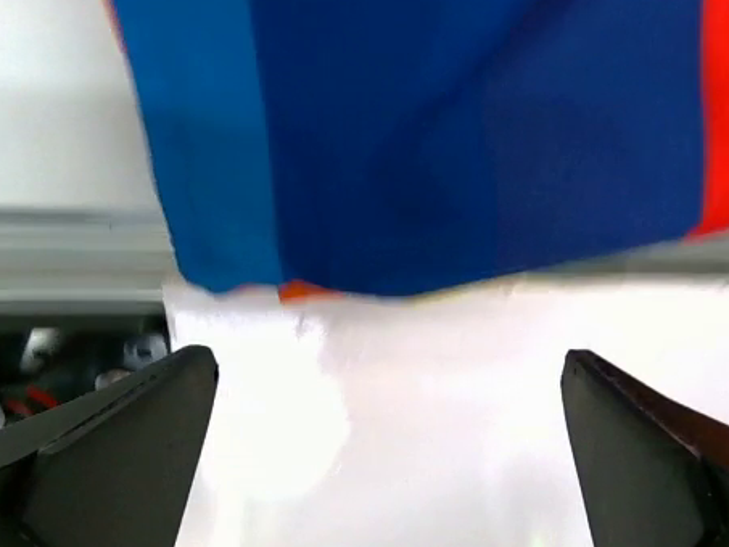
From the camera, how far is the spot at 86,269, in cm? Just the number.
24.7
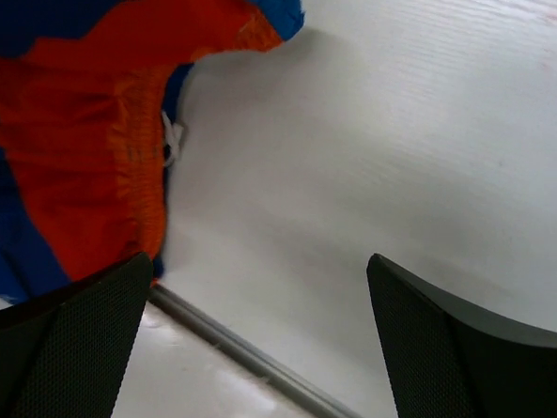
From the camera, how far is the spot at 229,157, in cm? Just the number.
28.7
